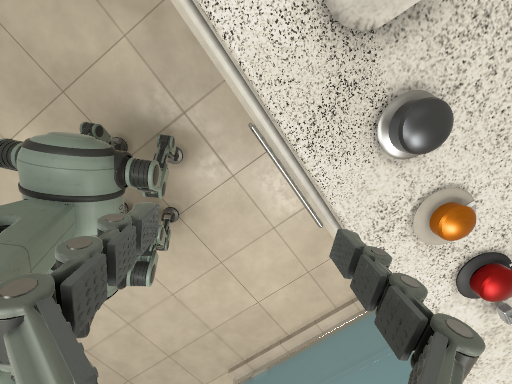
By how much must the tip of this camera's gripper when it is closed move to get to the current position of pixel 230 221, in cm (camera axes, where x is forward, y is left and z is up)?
(115.6, 14.6, -14.7)

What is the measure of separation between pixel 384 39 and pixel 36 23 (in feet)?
4.628

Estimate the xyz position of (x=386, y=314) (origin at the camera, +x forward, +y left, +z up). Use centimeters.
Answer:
(9.8, -5.8, -5.4)

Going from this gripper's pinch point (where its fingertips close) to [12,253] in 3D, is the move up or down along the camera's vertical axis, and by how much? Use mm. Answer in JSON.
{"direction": "down", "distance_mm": 81}

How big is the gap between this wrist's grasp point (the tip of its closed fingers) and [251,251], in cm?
127.4

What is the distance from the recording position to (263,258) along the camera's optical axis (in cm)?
139.4

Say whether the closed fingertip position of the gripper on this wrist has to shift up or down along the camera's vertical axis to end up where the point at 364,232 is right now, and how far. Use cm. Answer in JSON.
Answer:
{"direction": "down", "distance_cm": 4.5}

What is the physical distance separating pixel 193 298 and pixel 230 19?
5.070 feet

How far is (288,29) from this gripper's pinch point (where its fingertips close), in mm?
284

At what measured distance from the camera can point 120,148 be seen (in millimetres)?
1098

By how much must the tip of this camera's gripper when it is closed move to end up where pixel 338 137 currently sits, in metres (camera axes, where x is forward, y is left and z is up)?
(0.191, -0.130, 0.110)

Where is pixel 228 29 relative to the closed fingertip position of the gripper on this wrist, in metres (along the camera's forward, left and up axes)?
(0.141, 0.032, 0.237)

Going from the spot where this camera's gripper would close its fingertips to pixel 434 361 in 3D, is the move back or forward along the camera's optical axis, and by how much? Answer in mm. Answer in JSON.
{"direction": "back", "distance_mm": 81}

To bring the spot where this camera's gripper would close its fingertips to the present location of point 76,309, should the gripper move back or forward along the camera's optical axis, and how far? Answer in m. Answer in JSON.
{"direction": "back", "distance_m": 0.074}

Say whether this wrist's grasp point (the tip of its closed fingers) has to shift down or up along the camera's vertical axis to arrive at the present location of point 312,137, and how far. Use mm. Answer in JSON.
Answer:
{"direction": "up", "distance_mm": 109}

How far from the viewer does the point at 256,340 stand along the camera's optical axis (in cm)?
160.8

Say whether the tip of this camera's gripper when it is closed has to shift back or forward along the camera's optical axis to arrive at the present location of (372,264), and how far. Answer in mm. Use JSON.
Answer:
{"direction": "back", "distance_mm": 34}

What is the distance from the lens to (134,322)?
1.500 m

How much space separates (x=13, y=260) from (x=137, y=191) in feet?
2.891

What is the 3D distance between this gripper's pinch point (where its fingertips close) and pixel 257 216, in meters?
1.161
